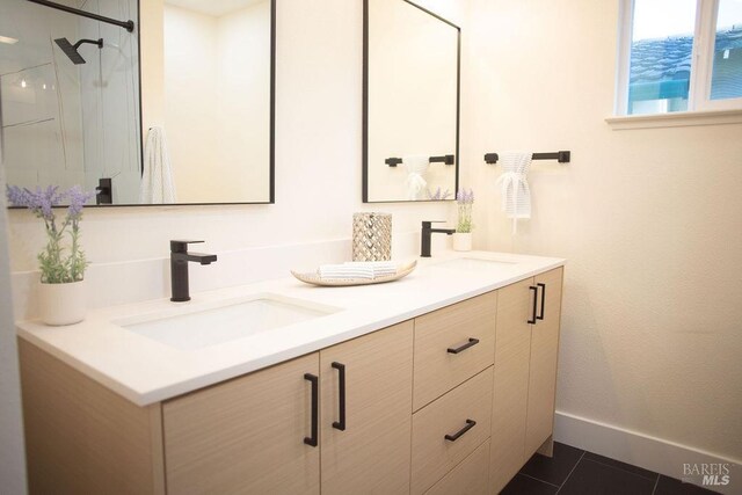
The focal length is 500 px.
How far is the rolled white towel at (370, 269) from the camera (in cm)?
161.4
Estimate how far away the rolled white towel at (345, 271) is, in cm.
156.2
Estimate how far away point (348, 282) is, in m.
1.537
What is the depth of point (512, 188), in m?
2.352
